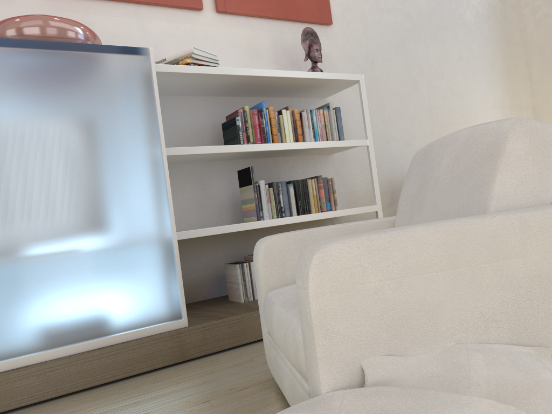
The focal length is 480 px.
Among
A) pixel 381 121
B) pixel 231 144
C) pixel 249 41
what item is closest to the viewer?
pixel 231 144

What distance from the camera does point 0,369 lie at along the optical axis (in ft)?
6.38

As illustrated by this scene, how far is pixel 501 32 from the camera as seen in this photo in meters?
5.03

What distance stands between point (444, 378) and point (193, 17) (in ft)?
9.52

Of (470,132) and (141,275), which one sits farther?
(141,275)

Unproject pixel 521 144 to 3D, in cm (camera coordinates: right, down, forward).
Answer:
(69, -18, 135)

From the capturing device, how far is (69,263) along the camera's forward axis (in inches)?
83.0

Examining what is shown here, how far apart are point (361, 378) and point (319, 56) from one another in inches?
106

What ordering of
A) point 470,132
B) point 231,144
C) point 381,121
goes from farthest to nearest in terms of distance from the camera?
point 381,121
point 231,144
point 470,132

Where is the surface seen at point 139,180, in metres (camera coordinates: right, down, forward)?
(-0.66, -0.13, 2.30)

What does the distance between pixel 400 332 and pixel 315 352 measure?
0.21 meters

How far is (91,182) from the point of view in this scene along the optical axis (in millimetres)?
2185

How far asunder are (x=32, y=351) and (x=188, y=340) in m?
0.68

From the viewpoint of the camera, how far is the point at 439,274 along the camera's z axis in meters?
1.14

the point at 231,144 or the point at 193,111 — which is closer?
the point at 231,144

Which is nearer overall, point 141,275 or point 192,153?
point 141,275

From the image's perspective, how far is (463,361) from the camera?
109 centimetres

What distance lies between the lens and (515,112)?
5.04 meters

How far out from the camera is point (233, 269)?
9.46 ft

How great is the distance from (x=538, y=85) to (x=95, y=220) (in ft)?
16.0

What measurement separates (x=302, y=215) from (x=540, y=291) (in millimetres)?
1902

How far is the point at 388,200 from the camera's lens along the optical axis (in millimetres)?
4019

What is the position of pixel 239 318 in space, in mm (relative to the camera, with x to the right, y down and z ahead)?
(-188, 577, 2467)
